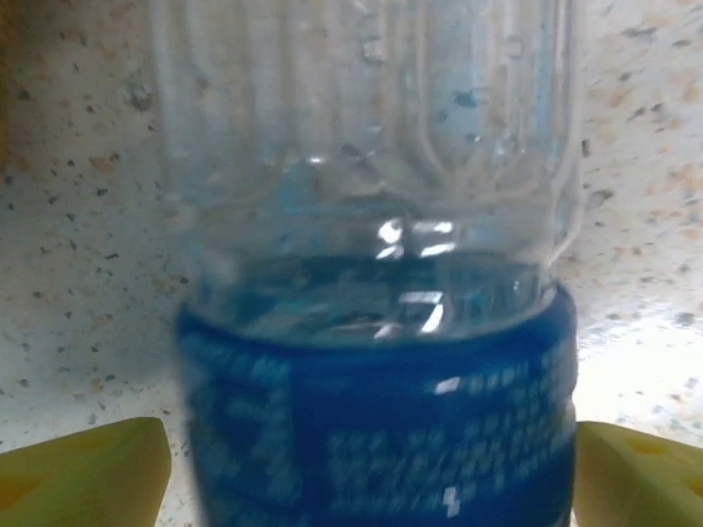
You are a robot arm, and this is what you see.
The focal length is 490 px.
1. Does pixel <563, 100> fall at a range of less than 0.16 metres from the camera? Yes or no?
Yes.
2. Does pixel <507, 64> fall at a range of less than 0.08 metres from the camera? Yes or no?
No.
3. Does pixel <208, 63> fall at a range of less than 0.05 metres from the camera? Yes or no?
No.
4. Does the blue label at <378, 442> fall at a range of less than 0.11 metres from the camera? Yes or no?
Yes.
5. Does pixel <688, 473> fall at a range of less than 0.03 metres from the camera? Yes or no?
No.
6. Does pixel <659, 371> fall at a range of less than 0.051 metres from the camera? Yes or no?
No.
